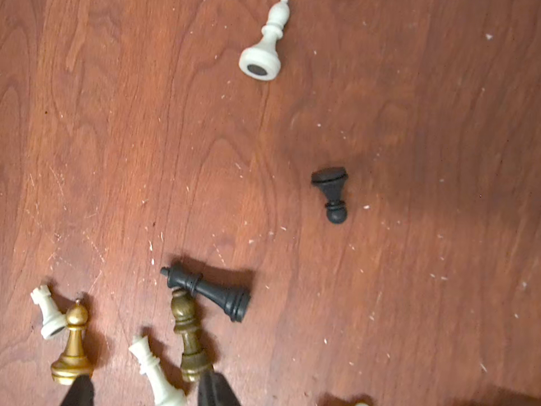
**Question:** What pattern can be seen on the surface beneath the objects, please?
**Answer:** The surface has a wood-grain pattern with some small pale scratches and flecks.

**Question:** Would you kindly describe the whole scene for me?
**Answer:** Several chess pieces in white, black and gold or bronze tones lie scattered on a reddish-brown surface. Most of them are grouped toward the lower left, while a white piece lies near the top and a small black one lies right of centre. The dark tips of a gripper show at the bottom edge.

**Question:** What's the range from the camera to the spot at pixel (166, 15)?
**Answer:** ~19.9 cm

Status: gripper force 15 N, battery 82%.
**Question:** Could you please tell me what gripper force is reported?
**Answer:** 15 N

**Question:** the depth at the spot at pixel (98, 102)?
**Answer:** ~20.4 cm

**Question:** what depth is the gold pawn located at (73, 347) at
**Answer:** ~20.0 cm

**Question:** How far would I have to move to get from the spot at pixel (379, 336) to the gold pawn located at (73, 347) in a straight line?
**Answer:** ~16.0 cm

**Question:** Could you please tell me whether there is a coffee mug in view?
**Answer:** No, there is no coffee mug in view.

